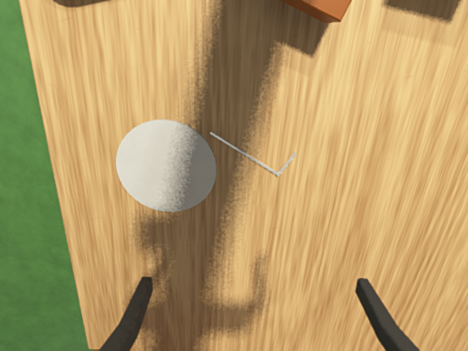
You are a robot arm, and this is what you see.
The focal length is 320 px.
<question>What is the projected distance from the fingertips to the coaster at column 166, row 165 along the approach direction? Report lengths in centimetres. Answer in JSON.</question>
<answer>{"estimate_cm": 18.1}</answer>
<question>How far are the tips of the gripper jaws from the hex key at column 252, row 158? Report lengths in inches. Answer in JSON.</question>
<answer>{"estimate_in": 7.1}</answer>
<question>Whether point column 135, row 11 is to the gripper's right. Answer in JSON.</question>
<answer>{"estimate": false}</answer>
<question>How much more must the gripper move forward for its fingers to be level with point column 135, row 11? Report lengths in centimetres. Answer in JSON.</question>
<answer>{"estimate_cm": 18.0}</answer>
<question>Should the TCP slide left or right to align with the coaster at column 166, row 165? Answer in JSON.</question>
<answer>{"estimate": "left"}</answer>
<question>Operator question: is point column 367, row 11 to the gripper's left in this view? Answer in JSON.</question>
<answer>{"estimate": false}</answer>
